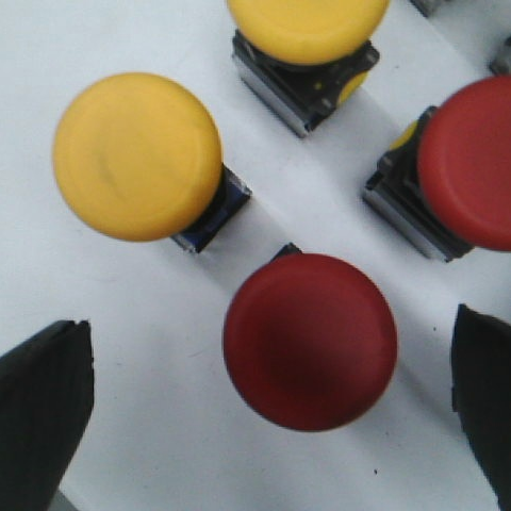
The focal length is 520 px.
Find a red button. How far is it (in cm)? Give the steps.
Location: (311, 348)
Opposite edges: (310, 254), (310, 430)
Apparent span = 430 - 254 = 176 px
Physical span ~ 3.8 cm
Depth = focal length * physical span / apparent span = 520 * 3.8 / 176 = 11.2 cm
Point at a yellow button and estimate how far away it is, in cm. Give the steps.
Location: (136, 151)
Opposite edges: (53, 157), (221, 157)
Apparent span = 221 - 53 = 168 px
Physical span ~ 3.7 cm
Depth = focal length * physical span / apparent span = 520 * 3.7 / 168 = 11.5 cm
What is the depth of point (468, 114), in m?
0.113
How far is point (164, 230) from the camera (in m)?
0.116
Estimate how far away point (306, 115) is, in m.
0.158
